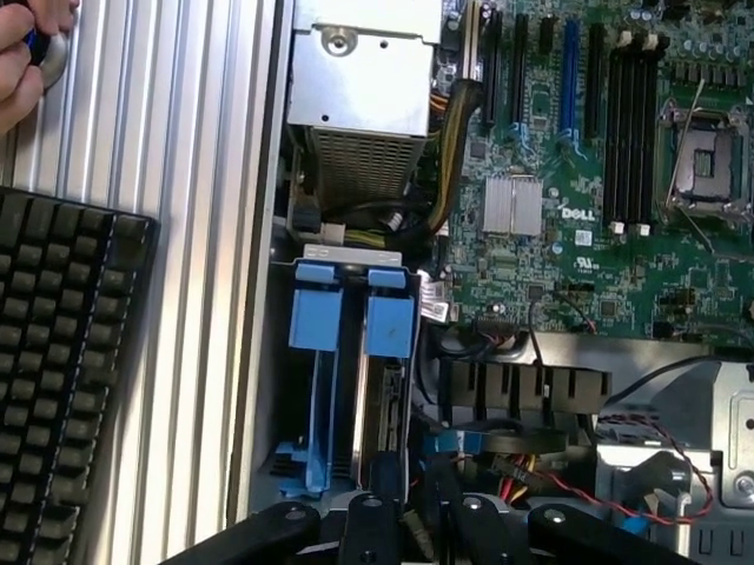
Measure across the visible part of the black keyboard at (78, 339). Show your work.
Actual size ≈ 21.9 cm
Edges: (78, 205), (78, 520)
Size in the image = 520 − 205 = 315 px
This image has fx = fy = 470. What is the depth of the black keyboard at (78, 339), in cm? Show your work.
Distance = focal length × actual size ÷ size in the image = 470 × 21.9 ÷ 315 = 32.7 cm
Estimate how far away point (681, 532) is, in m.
0.204
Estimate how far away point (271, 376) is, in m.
0.227
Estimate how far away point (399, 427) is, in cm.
21.2
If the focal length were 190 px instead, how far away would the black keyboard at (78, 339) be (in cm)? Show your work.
Distance = focal length × actual size ÷ size in the image = 190 × 21.9 ÷ 315 = 13.2 cm
